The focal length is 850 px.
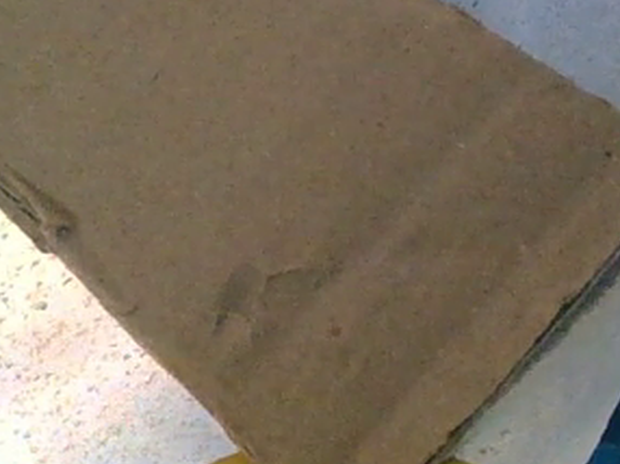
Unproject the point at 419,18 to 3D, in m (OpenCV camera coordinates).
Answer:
(0.012, -0.024, 0.094)

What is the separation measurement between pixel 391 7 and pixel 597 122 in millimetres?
27

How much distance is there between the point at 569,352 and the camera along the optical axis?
0.093 meters

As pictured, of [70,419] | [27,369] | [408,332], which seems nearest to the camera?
[408,332]

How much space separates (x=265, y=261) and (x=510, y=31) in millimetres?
371

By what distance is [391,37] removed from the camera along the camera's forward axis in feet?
0.309

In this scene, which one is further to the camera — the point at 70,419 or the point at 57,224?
the point at 70,419

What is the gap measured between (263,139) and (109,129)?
1.9 centimetres

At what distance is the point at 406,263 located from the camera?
8.5cm

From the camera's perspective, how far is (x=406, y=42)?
0.307 ft

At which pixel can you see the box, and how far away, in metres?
(228,181), 0.093 metres

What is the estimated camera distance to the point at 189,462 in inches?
18.96

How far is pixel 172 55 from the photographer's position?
10.0cm

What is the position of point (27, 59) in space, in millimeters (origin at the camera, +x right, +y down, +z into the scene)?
(-35, -22, 105)

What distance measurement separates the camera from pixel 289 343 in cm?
8.5

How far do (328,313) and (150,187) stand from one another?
0.026m

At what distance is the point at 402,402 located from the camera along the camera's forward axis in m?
0.081

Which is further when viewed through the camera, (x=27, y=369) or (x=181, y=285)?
(x=27, y=369)
